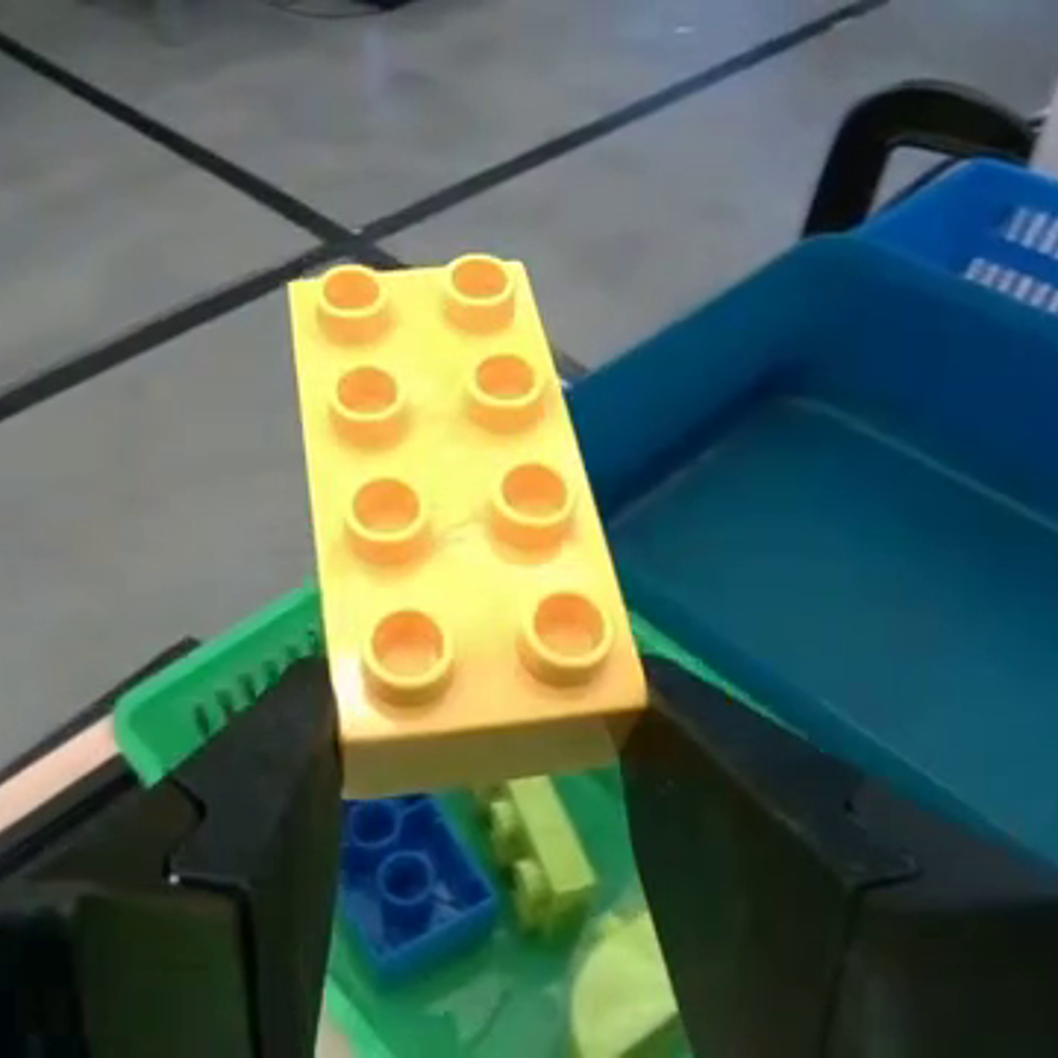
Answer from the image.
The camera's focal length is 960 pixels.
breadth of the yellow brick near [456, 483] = 0.031 m
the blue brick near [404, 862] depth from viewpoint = 0.223 m
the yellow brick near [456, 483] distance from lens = 0.107 m
